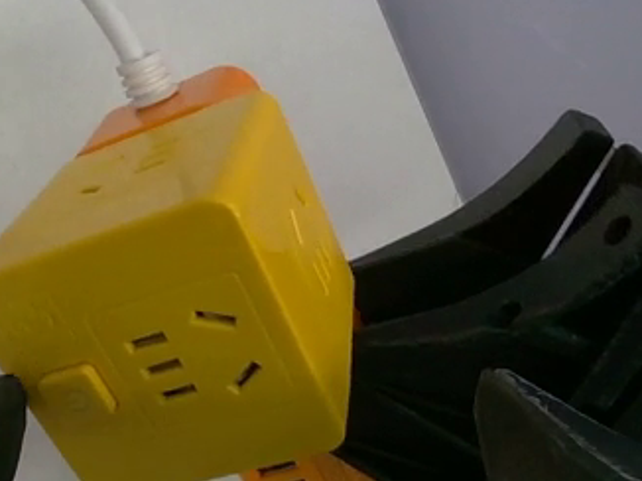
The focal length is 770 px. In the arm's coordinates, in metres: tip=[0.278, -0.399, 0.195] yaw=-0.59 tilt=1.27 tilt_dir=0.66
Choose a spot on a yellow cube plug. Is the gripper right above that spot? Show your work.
Yellow cube plug: pixel (168, 308)
Where the gripper would land: (251, 381)
Gap right in the image ≈ -0.023 m
Gap up in the image ≈ 0.010 m
Image right, in the arm's axes = (cos(yaw), sin(yaw)) = (cos(-0.59), sin(-0.59)) = (0.831, -0.556)
Image up, in the arm's axes = (-sin(yaw), cos(yaw)) = (0.556, 0.831)
Move = gap right × image right + gap up × image up = -0.023 × (0.831, -0.556) + 0.010 × (0.556, 0.831) = (-0.014, 0.021) m
Target = tip + move = (0.278, -0.399) + (-0.014, 0.021) = (0.264, -0.378) m
Length of the move = √((-0.014)² + 0.021²) = 0.025 m
Lined up (within 0.02 m)? 0.025 ≥ 0.02, so no
